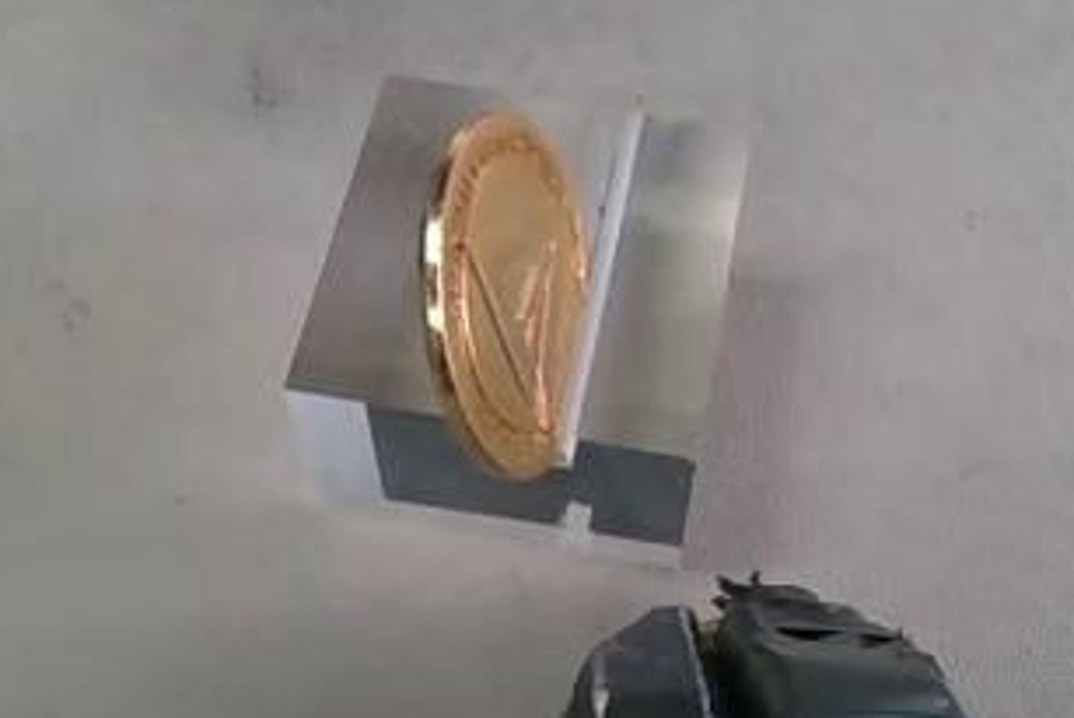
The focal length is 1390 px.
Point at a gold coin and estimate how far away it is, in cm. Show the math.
Pixel: (505, 246)
Edges: (505, 113), (505, 478)
Size in pixels = 478 - 113 = 365 px
Physical size: about 2.5 cm
Depth = focal length * physical size / size in pixels = 1390 * 2.5 / 365 = 9.5 cm
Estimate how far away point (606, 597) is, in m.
0.111
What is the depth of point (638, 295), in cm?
10.3
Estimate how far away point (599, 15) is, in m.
0.135
